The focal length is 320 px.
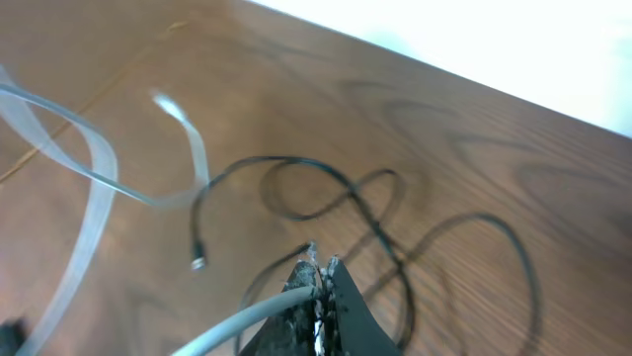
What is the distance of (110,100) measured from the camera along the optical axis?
0.737 metres

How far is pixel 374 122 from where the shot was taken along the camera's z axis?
49.6 centimetres

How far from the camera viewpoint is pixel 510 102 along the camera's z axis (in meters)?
0.446

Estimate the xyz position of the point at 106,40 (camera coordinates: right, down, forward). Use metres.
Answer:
(-0.464, -0.305, 0.711)

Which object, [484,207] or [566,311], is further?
[484,207]

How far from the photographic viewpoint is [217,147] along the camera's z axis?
56.7cm

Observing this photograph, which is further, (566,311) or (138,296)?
(138,296)

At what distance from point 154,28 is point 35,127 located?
0.348 m

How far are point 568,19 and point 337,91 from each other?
312 millimetres

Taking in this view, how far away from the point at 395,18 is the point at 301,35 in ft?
0.710

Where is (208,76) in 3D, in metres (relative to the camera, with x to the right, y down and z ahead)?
(-0.218, -0.209, 0.671)

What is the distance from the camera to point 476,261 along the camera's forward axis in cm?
36.6

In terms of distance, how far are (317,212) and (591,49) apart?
362mm

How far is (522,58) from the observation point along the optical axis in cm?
39.9

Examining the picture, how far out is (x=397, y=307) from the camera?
0.368 metres

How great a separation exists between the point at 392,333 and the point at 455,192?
0.621ft

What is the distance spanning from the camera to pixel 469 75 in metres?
0.478

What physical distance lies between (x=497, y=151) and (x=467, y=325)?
22.1cm

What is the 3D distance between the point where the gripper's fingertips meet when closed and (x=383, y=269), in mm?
319

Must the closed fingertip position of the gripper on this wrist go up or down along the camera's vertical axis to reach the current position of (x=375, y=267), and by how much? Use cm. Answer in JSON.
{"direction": "down", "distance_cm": 7.7}

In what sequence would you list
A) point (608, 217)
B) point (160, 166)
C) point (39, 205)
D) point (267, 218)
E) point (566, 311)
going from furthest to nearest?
point (39, 205)
point (160, 166)
point (267, 218)
point (608, 217)
point (566, 311)

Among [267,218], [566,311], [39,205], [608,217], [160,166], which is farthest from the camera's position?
[39,205]

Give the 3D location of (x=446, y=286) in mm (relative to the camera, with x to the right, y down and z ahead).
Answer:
(152, 125, 363)

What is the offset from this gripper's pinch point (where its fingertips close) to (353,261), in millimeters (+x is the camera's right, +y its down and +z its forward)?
(51, 73, 312)

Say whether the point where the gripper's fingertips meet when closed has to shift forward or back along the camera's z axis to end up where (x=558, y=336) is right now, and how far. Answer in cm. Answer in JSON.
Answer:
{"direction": "forward", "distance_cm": 21.9}

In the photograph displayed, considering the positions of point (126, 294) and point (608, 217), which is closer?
point (608, 217)

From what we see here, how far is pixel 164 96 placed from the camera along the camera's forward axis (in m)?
0.684
